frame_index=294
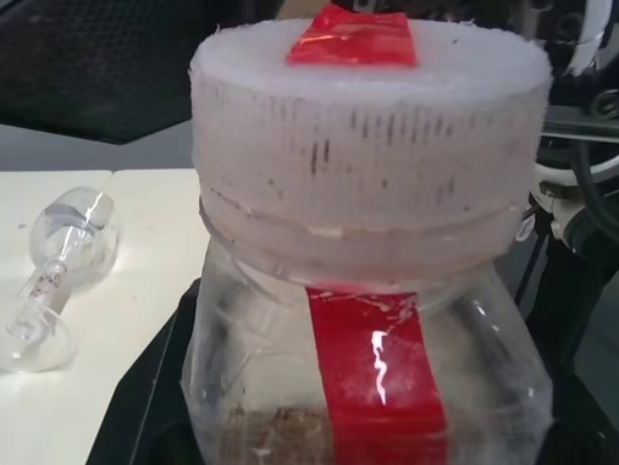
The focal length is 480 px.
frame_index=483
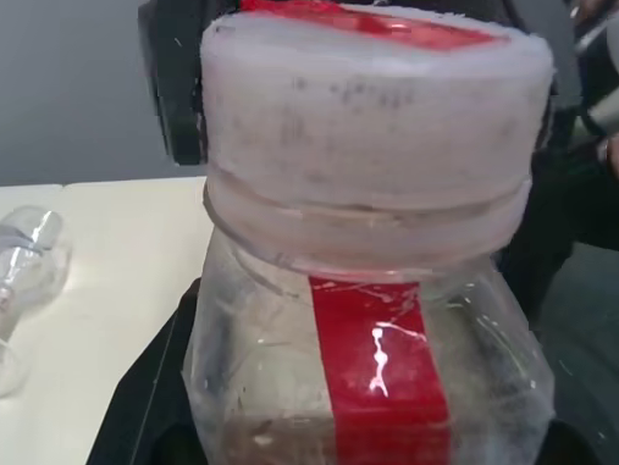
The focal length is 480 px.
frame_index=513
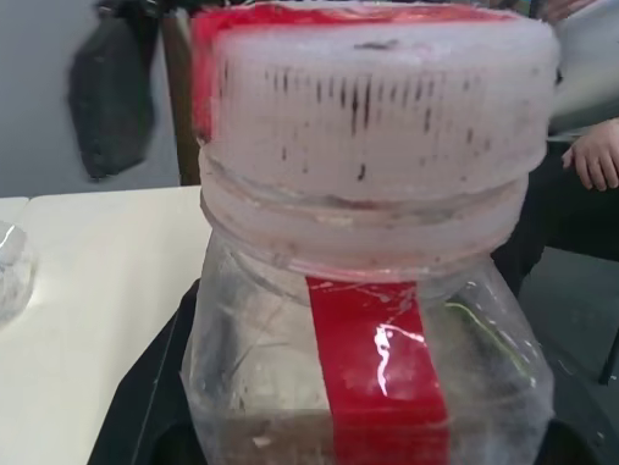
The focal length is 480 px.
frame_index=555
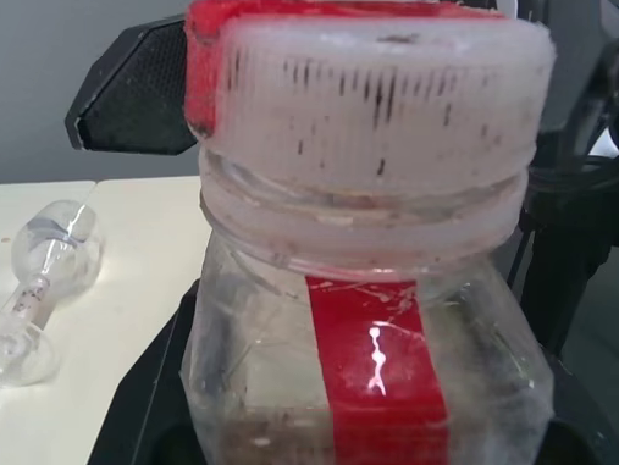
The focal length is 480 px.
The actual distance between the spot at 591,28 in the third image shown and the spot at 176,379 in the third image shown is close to 29.7 centimeters.
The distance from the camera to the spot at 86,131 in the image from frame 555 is 7.1 centimeters.
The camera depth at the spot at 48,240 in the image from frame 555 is 41.5 centimeters.
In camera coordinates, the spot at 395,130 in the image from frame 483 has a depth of 5.5 centimeters.
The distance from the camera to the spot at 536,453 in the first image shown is 6.4 centimeters.
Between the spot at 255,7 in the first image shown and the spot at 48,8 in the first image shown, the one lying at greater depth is the spot at 255,7 in the first image shown.
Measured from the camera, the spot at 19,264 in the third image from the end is 40.0 centimeters away.
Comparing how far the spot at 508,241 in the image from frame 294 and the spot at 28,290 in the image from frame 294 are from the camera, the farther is the spot at 28,290 in the image from frame 294.
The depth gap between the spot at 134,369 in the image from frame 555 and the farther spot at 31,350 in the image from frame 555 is 28.6 centimeters.
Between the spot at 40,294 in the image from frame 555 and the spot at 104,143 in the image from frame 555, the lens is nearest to the spot at 104,143 in the image from frame 555.
